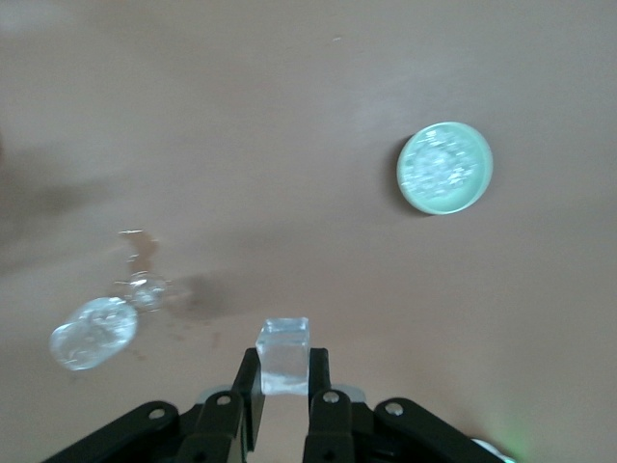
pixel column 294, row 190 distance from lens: 60.7cm
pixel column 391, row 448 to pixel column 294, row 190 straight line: 52.3cm
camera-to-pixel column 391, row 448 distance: 10.2cm
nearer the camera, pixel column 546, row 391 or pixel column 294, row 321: pixel column 294, row 321
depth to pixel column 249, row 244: 62.3cm
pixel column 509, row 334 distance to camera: 65.1cm
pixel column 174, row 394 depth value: 67.5cm
